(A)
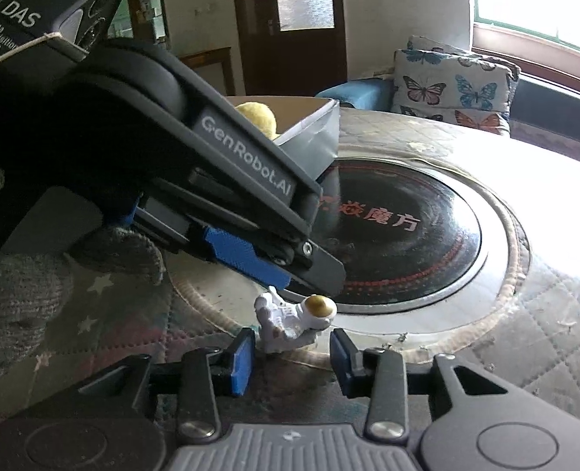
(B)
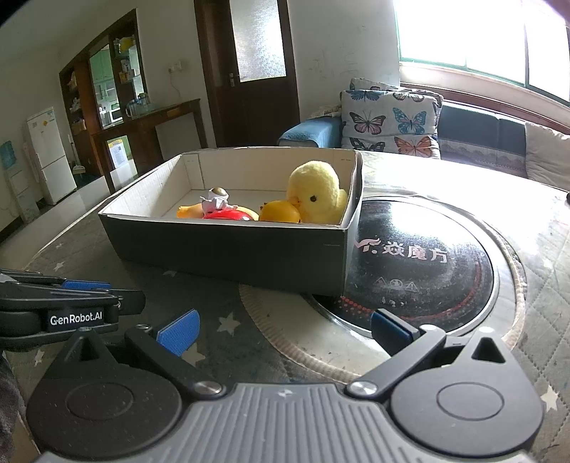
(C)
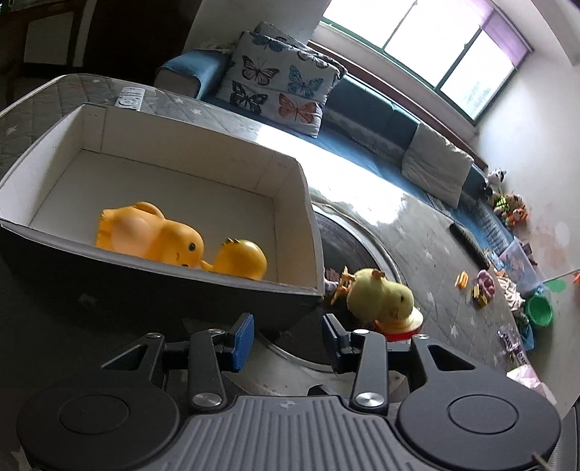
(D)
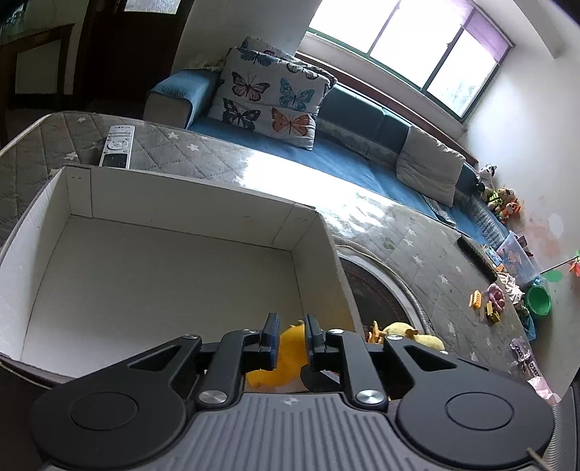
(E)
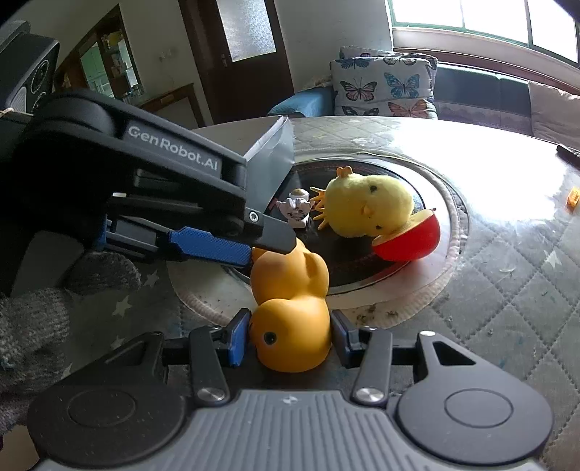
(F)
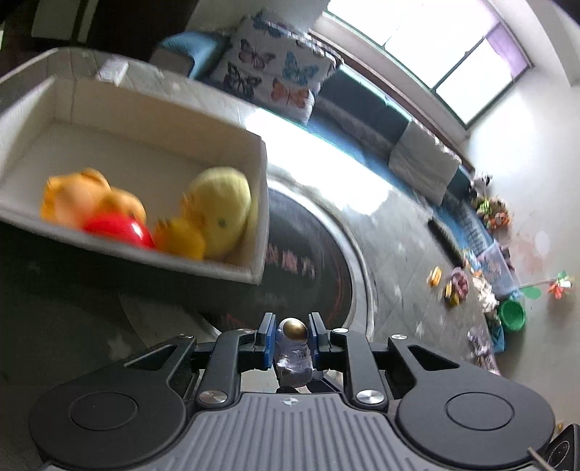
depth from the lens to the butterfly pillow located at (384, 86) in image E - 48.2 inches.
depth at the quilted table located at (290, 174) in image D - 18.2 inches.
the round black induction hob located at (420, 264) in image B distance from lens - 9.5 inches.
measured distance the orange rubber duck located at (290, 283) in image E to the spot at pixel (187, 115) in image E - 104.0 inches.
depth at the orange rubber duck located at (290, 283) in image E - 5.4 inches.
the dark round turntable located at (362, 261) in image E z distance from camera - 8.4 inches.
